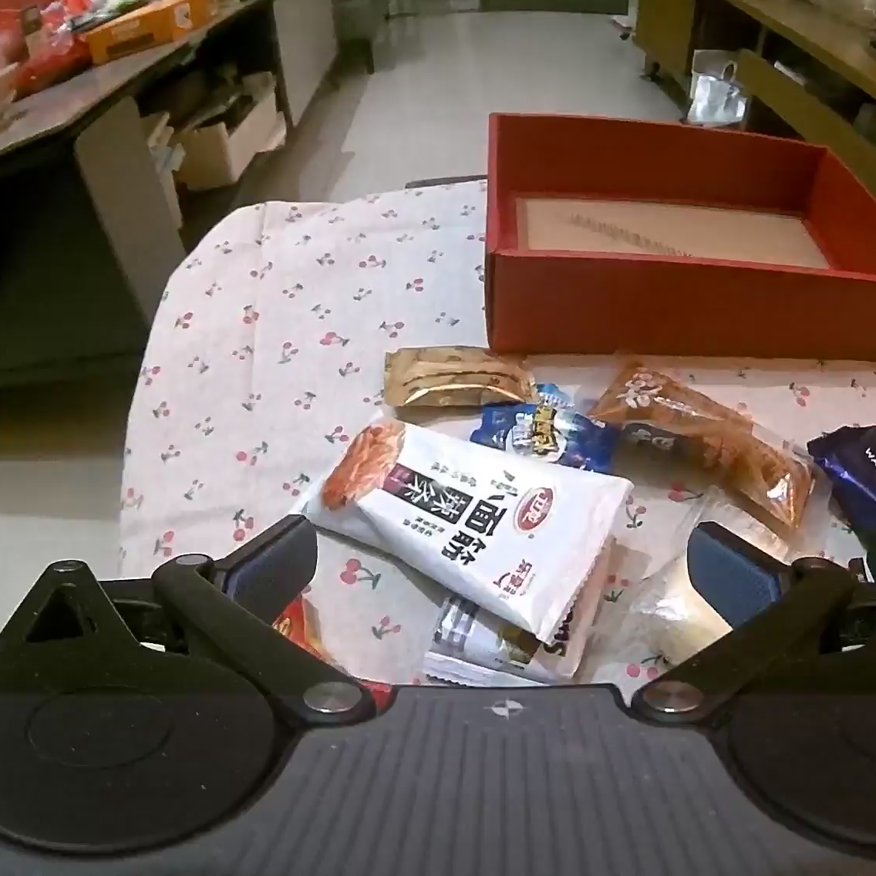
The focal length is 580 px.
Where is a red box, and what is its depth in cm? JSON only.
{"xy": [860, 306], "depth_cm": 29.4}
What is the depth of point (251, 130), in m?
0.796
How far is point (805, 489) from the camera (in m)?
0.235
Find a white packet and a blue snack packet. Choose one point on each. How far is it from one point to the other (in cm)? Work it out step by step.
White packet: pixel (509, 533), depth ≈ 21.3 cm
Blue snack packet: pixel (547, 432), depth ≈ 27.0 cm
Offset across the image ≈ 3.9 cm
Depth offset = 27.0 − 21.3 = 5.7 cm
Distance = √(offset across the image² + depth offset²) = √(3.9² + 5.7²) = 6.9 cm
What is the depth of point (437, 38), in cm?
181.2
